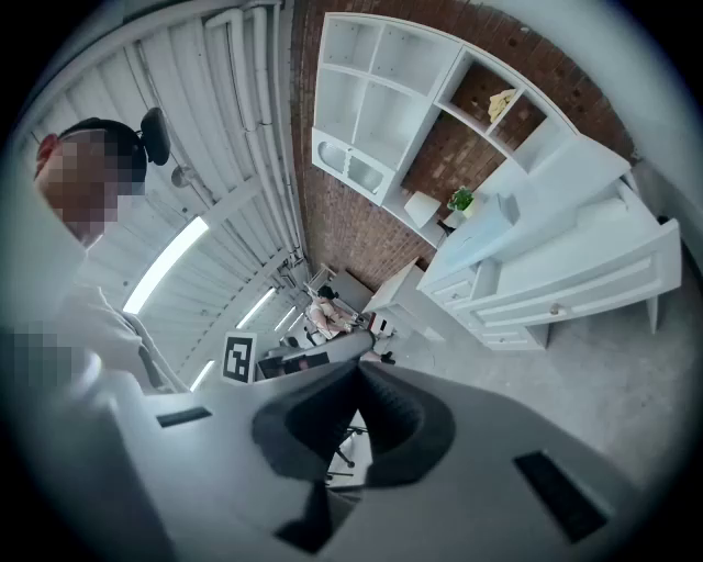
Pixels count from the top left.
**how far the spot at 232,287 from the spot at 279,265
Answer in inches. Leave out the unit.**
43.7

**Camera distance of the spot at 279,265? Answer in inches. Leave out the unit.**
137.7

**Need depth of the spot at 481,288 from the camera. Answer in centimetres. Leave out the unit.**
52.8

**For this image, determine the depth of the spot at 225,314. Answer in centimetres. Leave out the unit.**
286.7

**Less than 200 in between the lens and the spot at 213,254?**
yes

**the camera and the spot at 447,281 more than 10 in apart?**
yes

